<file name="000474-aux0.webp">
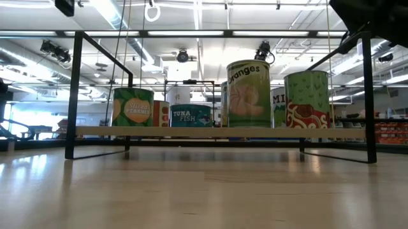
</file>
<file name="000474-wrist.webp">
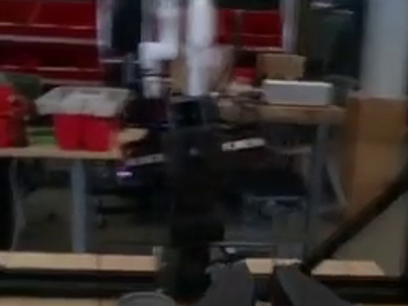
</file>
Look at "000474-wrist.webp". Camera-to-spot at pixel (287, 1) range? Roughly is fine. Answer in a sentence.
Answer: I'd estimate 5.2 m.
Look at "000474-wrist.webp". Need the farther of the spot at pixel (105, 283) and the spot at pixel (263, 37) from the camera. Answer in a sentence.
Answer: The spot at pixel (263, 37) is further.
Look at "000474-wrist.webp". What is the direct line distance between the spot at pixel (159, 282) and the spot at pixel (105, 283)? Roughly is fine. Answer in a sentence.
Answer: They're about 0.1 m apart.
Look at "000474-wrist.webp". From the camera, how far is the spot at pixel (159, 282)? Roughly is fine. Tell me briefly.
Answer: Roughly 0.9 m.
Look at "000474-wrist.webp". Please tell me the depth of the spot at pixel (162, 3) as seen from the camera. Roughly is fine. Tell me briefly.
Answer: About 2.4 m from the camera.
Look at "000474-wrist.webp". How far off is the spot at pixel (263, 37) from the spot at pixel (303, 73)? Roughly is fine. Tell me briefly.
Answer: 2.0 m or so.
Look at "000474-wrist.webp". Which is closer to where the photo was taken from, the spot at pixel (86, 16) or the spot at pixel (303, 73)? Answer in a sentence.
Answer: The closer one is the spot at pixel (303, 73).
